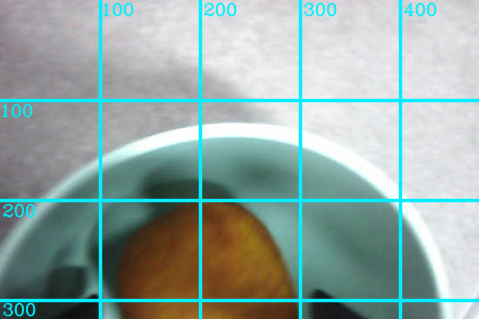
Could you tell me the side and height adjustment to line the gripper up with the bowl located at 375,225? Right 45 millimetres / up 28 millimetres
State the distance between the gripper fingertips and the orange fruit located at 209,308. 21 millimetres
